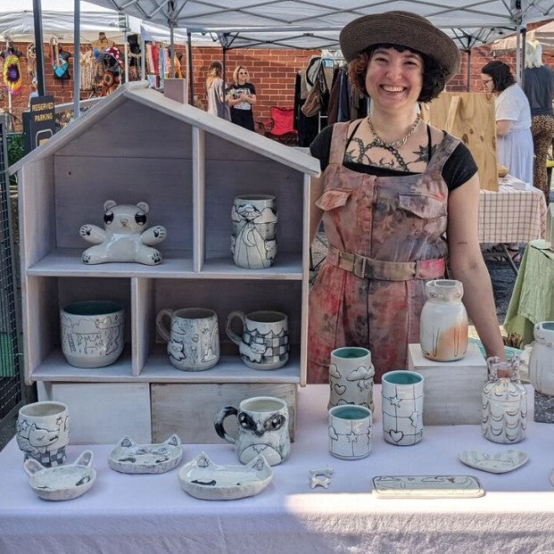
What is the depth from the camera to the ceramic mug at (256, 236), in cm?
145.0
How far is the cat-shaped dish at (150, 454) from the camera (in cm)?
136.5
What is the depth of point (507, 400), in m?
1.432
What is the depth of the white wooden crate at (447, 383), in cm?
151.6
